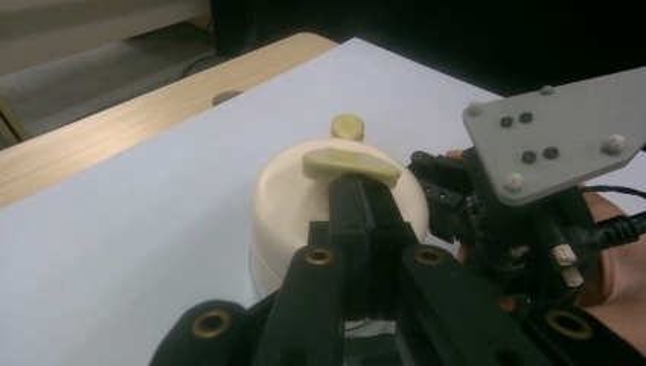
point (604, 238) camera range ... 10 cm.
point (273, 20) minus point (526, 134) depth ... 106 cm.
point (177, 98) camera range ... 41 cm.
